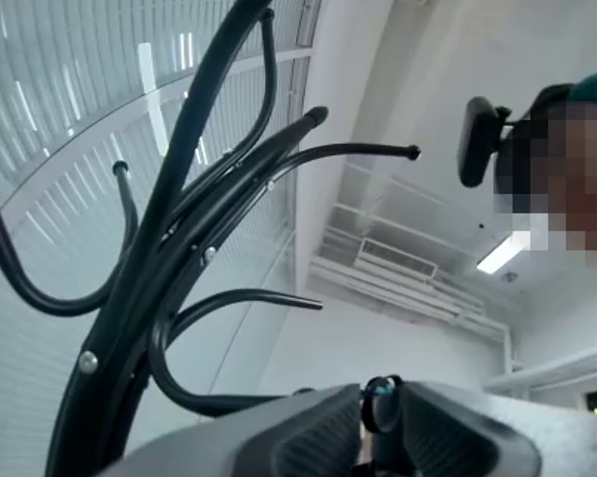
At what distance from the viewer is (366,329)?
2797mm

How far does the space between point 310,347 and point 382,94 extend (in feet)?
10.095

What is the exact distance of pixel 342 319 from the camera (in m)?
2.887

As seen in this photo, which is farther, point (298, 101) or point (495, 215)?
point (495, 215)

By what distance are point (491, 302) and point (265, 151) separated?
402.2 cm

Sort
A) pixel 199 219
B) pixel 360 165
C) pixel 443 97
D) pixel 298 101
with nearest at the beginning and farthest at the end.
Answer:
pixel 199 219, pixel 298 101, pixel 443 97, pixel 360 165

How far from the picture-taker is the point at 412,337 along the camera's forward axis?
272.2 cm

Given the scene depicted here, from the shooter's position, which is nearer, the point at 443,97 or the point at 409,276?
the point at 443,97

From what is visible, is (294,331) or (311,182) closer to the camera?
(311,182)

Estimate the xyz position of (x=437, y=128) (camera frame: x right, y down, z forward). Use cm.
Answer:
(140.6, -126.9, 202.0)

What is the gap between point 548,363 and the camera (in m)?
1.280

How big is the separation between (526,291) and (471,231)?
5.197 feet

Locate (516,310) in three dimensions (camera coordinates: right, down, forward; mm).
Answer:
(3466, 1096, 2355)

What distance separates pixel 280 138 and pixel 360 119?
2.558 m

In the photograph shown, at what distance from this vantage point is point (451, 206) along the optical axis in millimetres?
2434

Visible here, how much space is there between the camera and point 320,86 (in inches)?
52.68

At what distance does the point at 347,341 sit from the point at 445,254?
1947 mm

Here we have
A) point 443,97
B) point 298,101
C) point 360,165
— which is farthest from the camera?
point 360,165

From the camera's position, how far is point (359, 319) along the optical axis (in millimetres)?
2898

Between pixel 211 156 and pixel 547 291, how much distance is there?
4.312 metres

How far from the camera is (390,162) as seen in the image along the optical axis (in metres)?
2.528

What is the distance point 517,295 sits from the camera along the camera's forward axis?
2.449 metres

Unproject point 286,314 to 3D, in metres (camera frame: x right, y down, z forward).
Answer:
(-0.179, 0.959, 2.796)
